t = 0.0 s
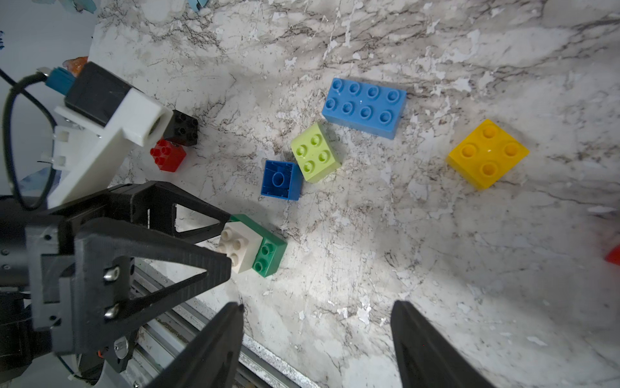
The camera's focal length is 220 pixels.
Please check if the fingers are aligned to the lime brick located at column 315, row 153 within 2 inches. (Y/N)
Y

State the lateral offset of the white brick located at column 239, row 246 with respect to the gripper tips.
2.6 inches left

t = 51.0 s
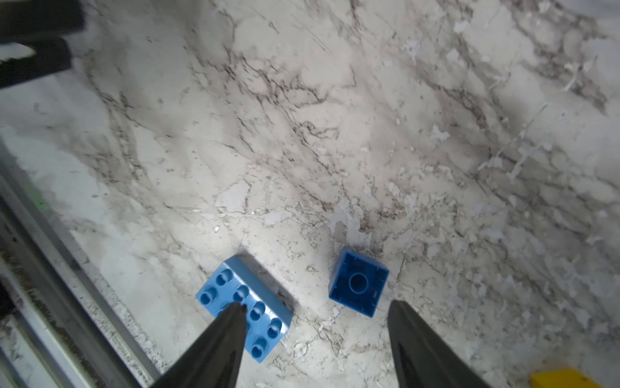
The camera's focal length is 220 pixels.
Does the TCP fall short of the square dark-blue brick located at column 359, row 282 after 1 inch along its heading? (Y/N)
Y

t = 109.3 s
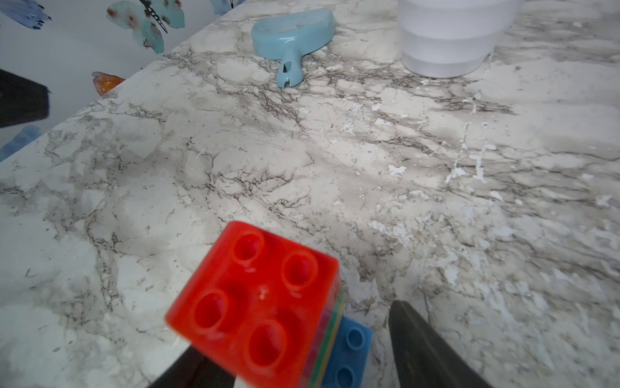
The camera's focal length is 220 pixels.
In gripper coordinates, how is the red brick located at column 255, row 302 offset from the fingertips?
0.7 inches left, 1.3 inches up, 0.7 inches back

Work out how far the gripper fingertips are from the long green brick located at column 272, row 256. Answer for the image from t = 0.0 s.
4.4 inches

